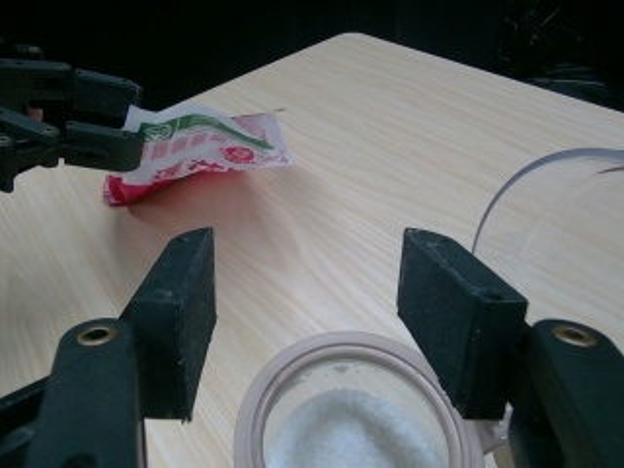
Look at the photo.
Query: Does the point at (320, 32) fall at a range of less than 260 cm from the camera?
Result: yes
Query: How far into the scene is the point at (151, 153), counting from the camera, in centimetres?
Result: 24.8
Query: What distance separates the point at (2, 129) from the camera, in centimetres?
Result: 18.9
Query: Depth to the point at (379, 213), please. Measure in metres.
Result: 0.347
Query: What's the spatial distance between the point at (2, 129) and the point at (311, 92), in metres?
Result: 0.363
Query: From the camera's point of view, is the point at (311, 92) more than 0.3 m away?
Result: yes
